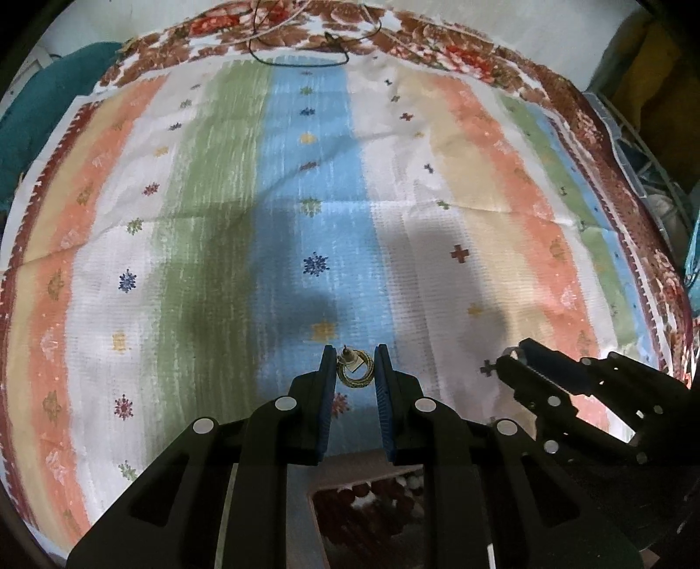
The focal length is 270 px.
pixel <417, 370> z distance from camera:
212 millimetres
pixel <241, 182> depth value:
246 millimetres
3D distance between pixel <220, 170> and pixel <163, 349>:
192 millimetres
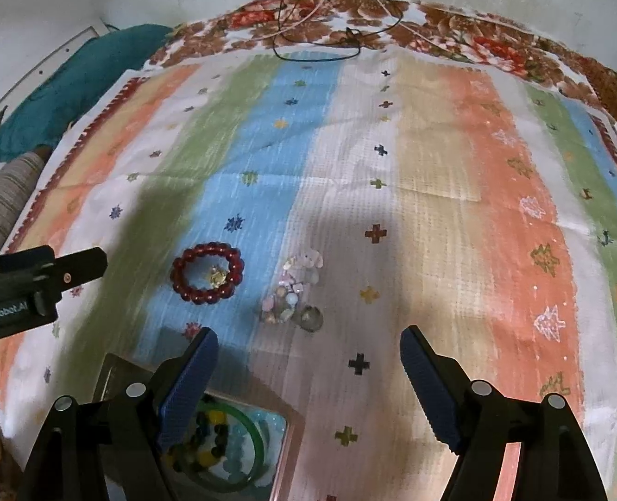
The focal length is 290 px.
pixel <273, 19> z distance from camera:
614 millimetres
pixel <177, 156> depth value:
359 millimetres
3D distance between pixel <273, 19> and pixel <278, 290>:
796 millimetres
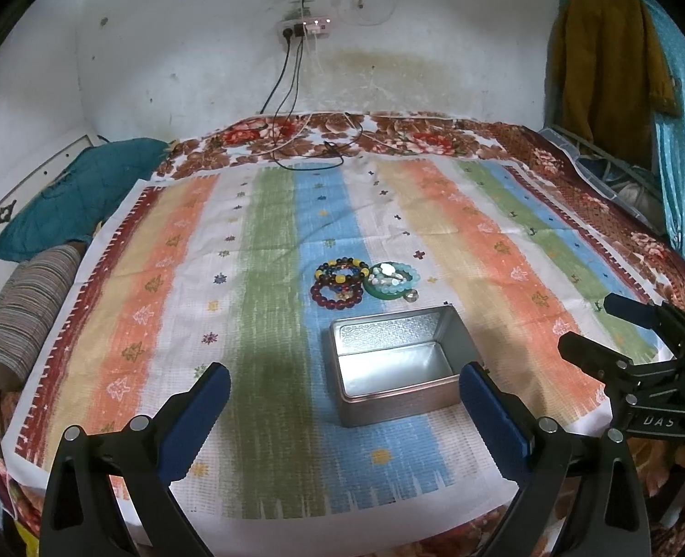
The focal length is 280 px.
pixel <298, 463> z distance from camera:
225 millimetres
pixel <228, 306> depth value:
379 millimetres
3D distance between pixel <246, 82> and pixel <424, 454>:
1156 millimetres
